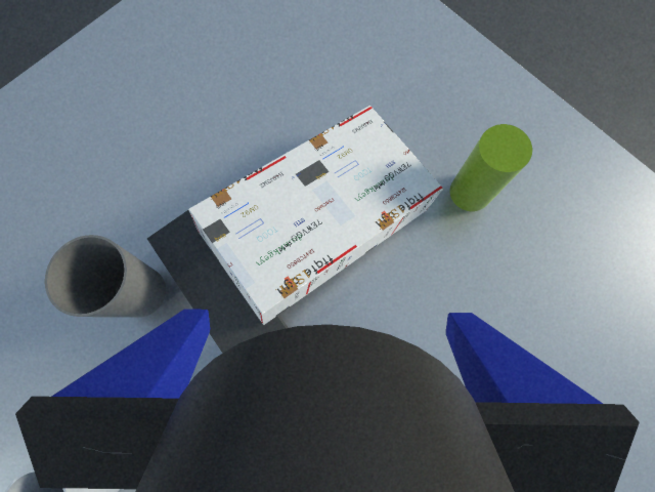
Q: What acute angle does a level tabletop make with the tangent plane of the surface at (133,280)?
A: 86 degrees.
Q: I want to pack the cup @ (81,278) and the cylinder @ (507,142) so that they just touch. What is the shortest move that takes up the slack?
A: 243 mm.
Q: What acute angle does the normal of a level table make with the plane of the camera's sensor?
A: 76 degrees.
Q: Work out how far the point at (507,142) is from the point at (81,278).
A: 311 mm.
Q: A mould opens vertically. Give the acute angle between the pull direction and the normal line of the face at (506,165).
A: 0 degrees.
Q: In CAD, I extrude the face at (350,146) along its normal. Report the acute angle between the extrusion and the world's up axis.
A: 10 degrees.
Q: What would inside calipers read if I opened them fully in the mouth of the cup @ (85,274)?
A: 50 mm.
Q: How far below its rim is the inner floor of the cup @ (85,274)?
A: 75 mm.
